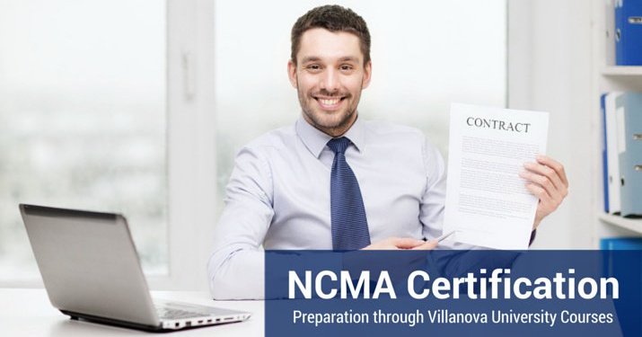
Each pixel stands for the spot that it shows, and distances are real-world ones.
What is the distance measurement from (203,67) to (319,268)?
1.53 m

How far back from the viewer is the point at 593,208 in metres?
2.88

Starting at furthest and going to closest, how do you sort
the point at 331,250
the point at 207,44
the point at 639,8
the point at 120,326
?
the point at 207,44 → the point at 639,8 → the point at 331,250 → the point at 120,326

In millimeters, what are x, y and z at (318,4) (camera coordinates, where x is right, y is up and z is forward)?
(-10, 606, 3367)

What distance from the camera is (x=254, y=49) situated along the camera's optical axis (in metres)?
3.30

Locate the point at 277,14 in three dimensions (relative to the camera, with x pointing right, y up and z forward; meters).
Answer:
(-0.16, 0.56, 3.31)

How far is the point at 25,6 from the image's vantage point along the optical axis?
328cm

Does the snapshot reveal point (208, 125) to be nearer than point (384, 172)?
No

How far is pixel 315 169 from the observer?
7.36 ft

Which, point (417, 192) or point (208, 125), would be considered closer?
point (417, 192)

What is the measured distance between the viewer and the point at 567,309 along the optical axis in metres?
1.67

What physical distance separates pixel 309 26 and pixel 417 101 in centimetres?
110

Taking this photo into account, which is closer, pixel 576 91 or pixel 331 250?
pixel 331 250

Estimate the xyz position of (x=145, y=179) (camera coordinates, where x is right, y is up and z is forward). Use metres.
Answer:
(-0.63, -0.04, 3.31)

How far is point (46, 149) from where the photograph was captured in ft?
10.8

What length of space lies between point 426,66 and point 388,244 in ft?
5.24

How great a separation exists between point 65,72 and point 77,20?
192 millimetres

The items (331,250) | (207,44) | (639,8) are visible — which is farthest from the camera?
(207,44)

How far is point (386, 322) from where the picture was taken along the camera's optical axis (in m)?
1.61

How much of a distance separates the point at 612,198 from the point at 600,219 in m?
0.13

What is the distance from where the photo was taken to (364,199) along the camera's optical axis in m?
2.25

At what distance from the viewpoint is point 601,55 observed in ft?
9.16

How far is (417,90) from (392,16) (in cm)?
28
